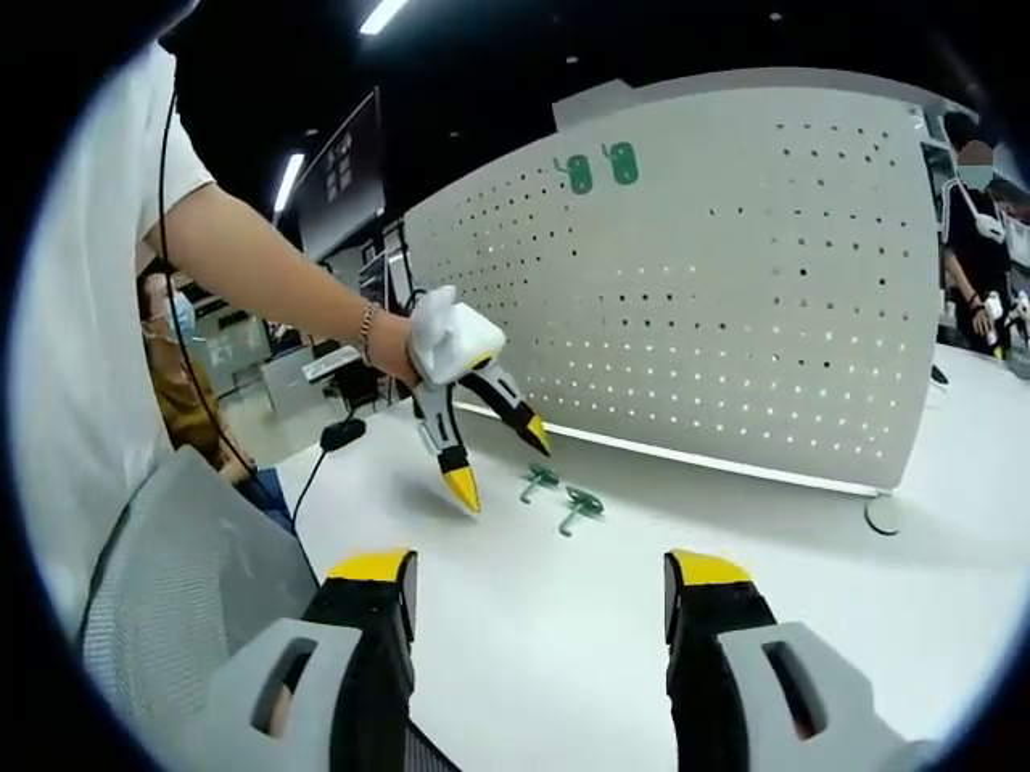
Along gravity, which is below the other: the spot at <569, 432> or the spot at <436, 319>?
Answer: spot at <569, 432>
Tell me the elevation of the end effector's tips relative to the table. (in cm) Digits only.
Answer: 12.5
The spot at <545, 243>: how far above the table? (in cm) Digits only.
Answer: 24.9
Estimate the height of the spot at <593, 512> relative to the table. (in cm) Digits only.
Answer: 0.0
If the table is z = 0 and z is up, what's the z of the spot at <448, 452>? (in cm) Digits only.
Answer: 7.7
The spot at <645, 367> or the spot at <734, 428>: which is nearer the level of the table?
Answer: spot at <734, 428>
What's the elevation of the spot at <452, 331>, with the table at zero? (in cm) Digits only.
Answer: 18.4
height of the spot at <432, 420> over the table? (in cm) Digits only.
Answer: 10.6
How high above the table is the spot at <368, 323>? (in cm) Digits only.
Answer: 20.6
